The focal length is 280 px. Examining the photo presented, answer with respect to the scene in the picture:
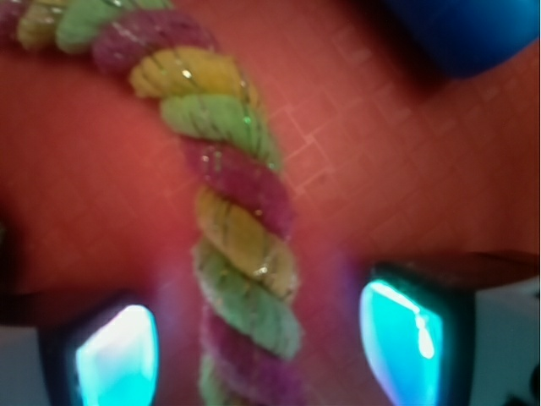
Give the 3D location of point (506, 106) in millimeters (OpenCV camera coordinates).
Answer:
(61, -25, 62)

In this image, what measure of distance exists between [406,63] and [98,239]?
0.080 metres

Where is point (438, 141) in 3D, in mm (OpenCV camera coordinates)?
(42, -15, 62)

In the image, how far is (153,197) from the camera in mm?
60

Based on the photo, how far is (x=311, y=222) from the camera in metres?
0.062

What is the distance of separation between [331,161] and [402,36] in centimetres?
3.4

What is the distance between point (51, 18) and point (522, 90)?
0.108 meters

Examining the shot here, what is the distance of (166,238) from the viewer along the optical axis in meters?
0.061

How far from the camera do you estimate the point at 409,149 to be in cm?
6.1

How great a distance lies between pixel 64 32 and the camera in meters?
0.048

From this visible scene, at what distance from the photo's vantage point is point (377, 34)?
60 mm

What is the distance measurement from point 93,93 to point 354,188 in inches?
2.40

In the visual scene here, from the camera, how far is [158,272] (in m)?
0.061

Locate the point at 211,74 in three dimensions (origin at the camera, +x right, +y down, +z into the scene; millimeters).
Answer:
(-8, -22, 46)

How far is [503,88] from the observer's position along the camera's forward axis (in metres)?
0.062

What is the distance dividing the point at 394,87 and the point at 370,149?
15 mm

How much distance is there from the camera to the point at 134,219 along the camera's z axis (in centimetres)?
6.0

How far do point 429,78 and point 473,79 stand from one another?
12 millimetres
